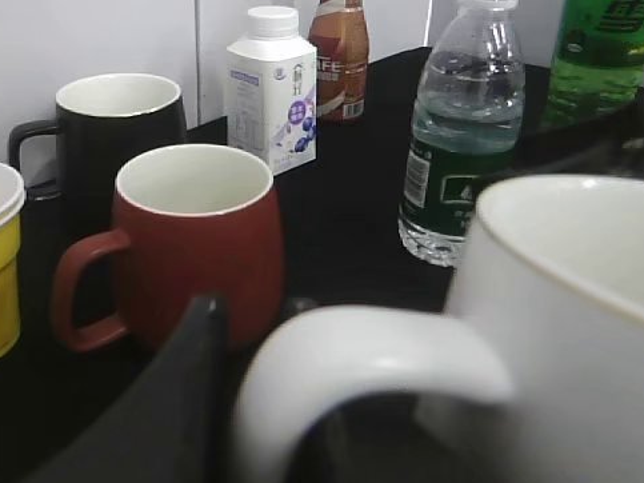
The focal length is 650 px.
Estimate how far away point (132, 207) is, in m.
0.294
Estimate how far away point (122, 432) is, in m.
0.075
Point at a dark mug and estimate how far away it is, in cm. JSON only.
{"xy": [147, 116], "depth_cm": 39.6}
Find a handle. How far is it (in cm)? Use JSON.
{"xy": [94, 247], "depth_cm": 28.9}
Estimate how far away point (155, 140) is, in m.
0.401
